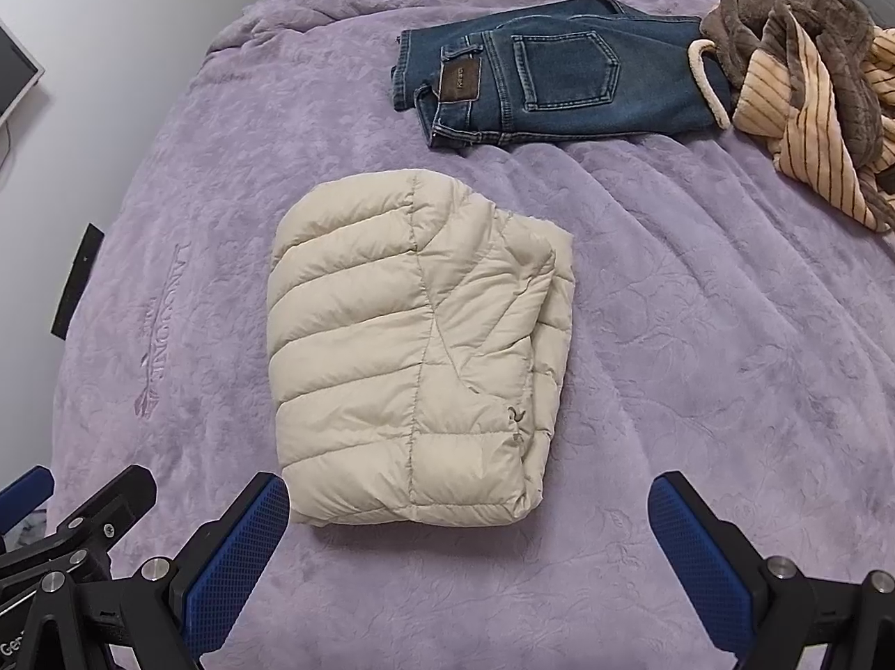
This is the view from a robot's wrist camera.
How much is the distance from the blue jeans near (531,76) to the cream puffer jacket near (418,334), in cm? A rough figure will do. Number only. 31
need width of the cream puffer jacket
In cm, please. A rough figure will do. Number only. 23
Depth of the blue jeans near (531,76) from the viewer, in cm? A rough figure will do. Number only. 38
